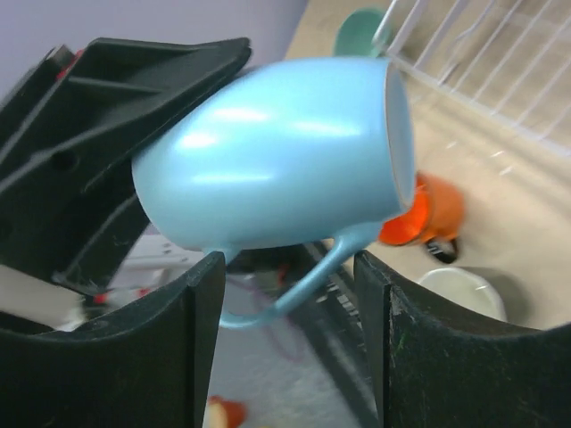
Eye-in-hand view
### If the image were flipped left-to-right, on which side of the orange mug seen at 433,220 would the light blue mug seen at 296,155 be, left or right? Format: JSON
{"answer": "right"}

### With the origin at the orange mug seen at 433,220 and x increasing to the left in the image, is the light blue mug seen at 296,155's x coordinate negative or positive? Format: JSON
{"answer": "positive"}

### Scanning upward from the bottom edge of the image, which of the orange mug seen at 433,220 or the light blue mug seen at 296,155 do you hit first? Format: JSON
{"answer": "the orange mug"}

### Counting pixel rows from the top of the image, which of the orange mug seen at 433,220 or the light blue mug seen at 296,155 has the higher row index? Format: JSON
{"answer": "the orange mug"}

